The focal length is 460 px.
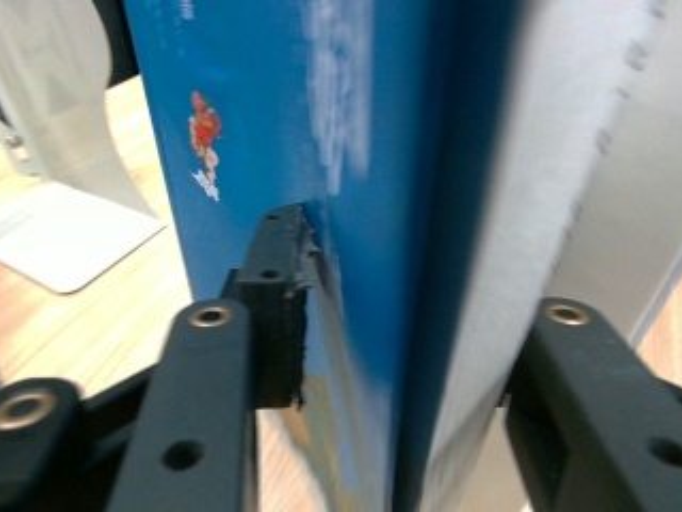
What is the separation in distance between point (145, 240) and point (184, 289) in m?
0.06

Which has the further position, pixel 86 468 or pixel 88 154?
pixel 88 154

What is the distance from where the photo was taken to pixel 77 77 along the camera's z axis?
0.28 meters

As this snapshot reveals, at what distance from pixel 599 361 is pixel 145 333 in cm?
24.5

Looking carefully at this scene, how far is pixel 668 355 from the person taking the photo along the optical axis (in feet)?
0.80

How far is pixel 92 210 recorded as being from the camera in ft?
1.14

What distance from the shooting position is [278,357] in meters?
0.08

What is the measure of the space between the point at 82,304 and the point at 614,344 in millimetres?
288

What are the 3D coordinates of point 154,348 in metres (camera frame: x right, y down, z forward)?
(-0.102, 0.051, 0.251)

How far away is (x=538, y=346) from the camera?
0.226ft

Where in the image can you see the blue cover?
[350, 161]

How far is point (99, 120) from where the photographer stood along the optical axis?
299 mm

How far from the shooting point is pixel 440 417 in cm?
7.2

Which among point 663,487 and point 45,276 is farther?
point 45,276

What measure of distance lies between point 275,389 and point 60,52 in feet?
0.95

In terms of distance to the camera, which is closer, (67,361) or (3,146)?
(67,361)

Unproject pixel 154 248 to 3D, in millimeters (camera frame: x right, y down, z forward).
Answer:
(-128, -5, 315)

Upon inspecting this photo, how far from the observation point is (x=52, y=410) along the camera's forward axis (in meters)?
0.06
